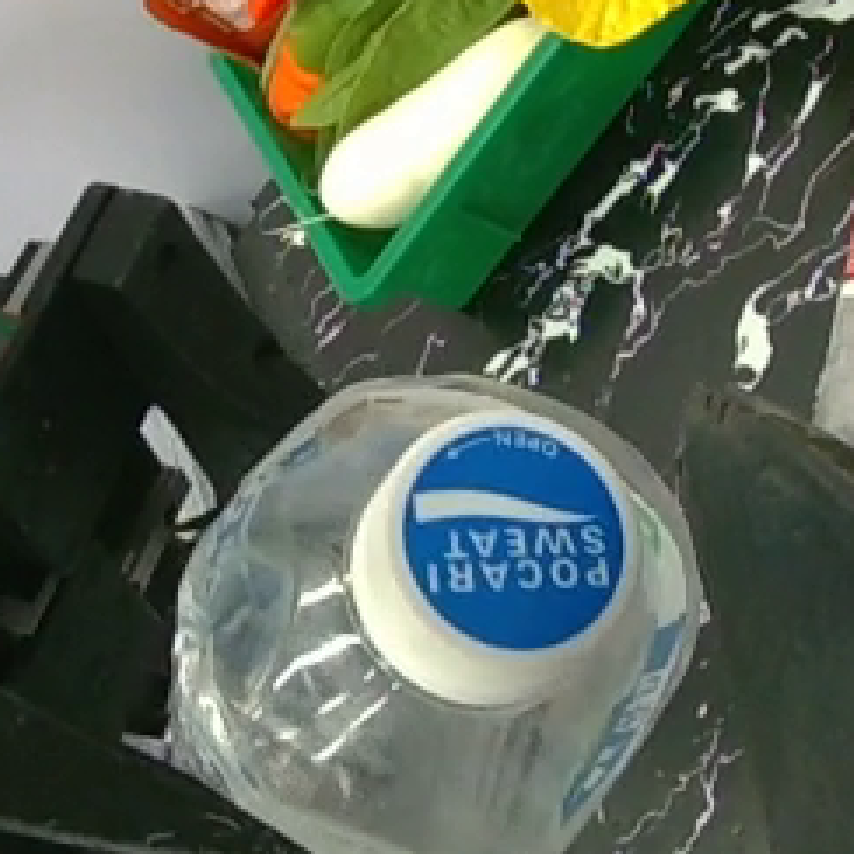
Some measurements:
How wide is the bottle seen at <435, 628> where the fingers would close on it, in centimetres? ~6.3 centimetres
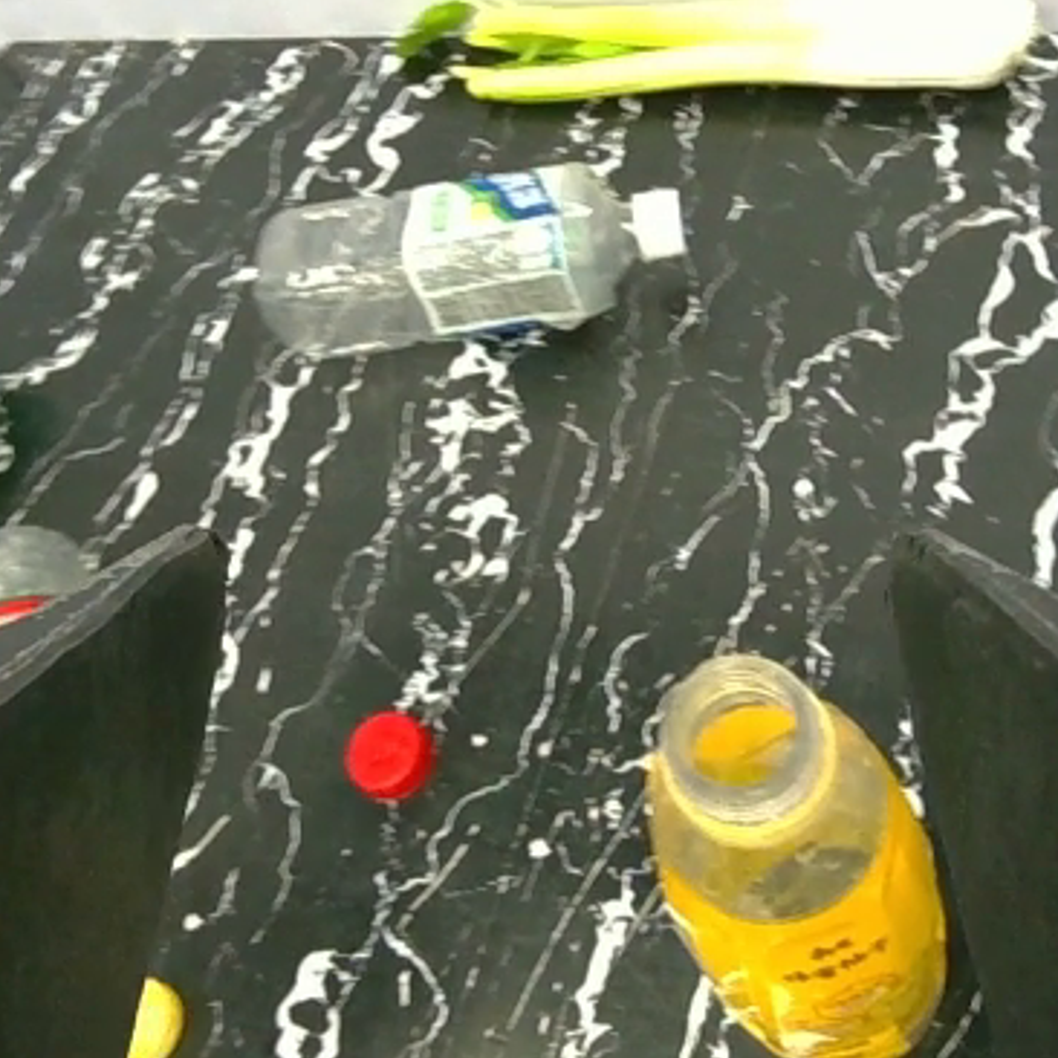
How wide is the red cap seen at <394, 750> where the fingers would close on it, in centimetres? ~3.2 centimetres
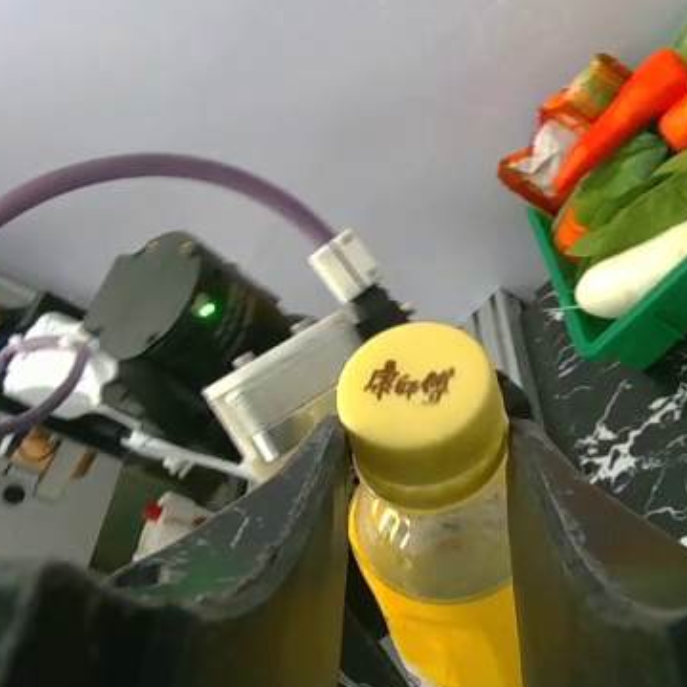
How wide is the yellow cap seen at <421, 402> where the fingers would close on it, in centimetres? ~2.8 centimetres
